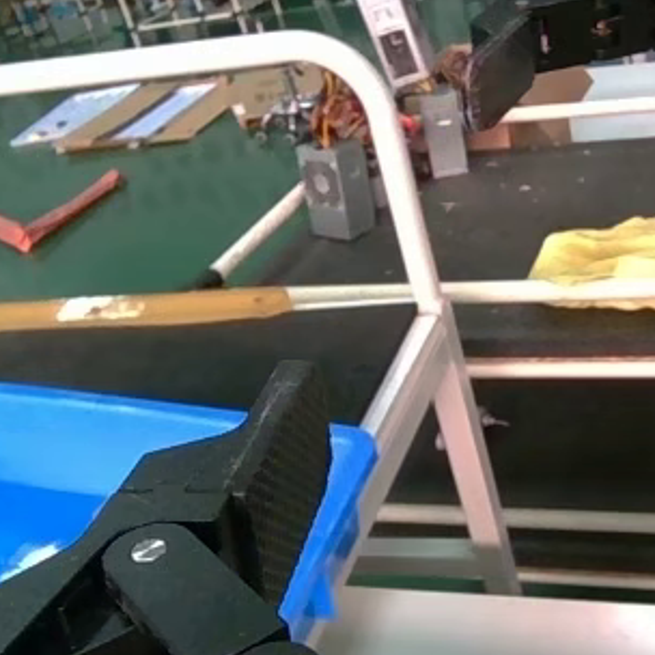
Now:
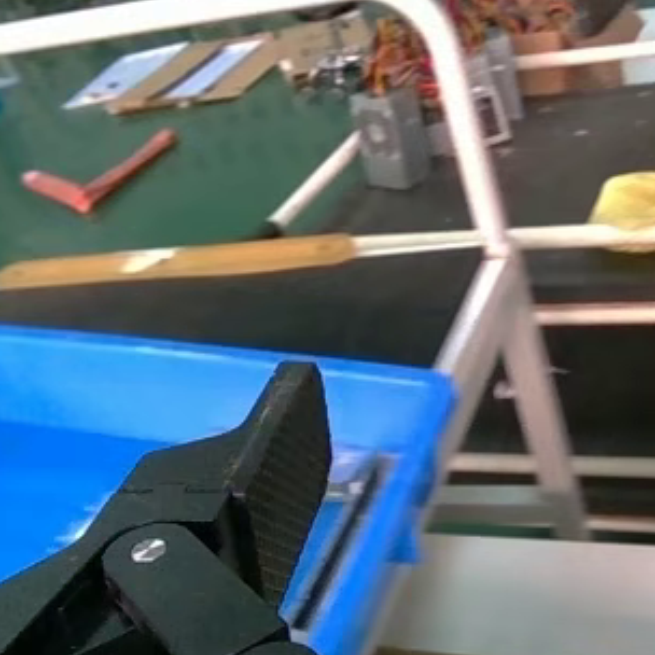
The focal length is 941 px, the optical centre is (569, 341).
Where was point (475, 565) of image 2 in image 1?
[402, 619]
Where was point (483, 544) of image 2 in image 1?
[411, 597]
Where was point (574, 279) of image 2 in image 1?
[510, 333]
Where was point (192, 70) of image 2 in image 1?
[144, 111]
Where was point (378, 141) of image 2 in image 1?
[322, 191]
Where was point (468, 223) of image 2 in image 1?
[403, 278]
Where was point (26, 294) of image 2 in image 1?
out of view
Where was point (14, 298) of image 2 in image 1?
out of view
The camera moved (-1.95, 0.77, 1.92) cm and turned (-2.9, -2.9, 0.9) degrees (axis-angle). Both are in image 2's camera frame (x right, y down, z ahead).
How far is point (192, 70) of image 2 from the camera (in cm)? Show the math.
Match in image 1: (144, 111)
Lens distortion: small
Corrected for the turn = (144, 111) rotated by (2.9, 2.9, -0.9) degrees = (191, 72)
Parallax in y = 72 − 70 = 2 px, too small to triangulate
Depth ≈ 521.8 cm
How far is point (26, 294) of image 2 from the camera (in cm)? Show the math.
Match in image 1: out of view, so can't triangulate
Depth ≈ 88.4 cm
